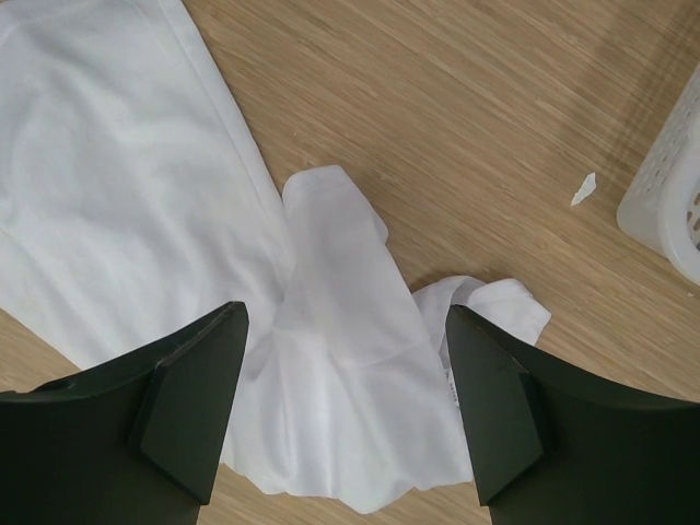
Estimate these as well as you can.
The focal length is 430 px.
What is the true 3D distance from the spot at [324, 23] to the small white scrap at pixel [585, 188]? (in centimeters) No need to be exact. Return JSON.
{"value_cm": 23}
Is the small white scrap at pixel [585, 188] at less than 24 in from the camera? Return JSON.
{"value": true}
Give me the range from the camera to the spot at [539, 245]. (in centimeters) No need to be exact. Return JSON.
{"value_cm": 32}
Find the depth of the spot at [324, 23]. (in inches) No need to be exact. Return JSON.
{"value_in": 12}
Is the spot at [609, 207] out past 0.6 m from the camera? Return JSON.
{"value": false}
